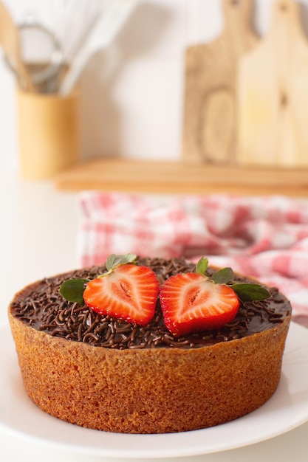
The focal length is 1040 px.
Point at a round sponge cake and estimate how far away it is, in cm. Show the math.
Location: (144, 360)
Edges: (18, 353), (279, 369)
Apparent size = sqrt((279 - 18)^2 + (369 - 353)^2) = 261 px
Actual size ≈ 15.7 cm
Depth = focal length * actual size / apparent size = 1040 * 15.7 / 261 = 62.6 cm
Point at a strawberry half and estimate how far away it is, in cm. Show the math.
Location: (196, 303)
Edges: (160, 302), (238, 305)
Apparent size = sqrt((238 - 160)^2 + (305 - 302)^2) = 78 px
Actual size ≈ 4.7 cm
Depth = focal length * actual size / apparent size = 1040 * 4.7 / 78 = 62.7 cm
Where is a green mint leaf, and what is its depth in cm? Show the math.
Location: (250, 291)
Edges: (231, 287), (269, 294)
Apparent size = sqrt((269 - 231)^2 + (294 - 287)^2) = 39 px
Actual size ≈ 2.5 cm
Depth = focal length * actual size / apparent size = 1040 * 2.5 / 39 = 66.7 cm
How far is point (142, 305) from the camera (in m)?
0.63
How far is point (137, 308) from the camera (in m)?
0.63
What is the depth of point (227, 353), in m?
0.62
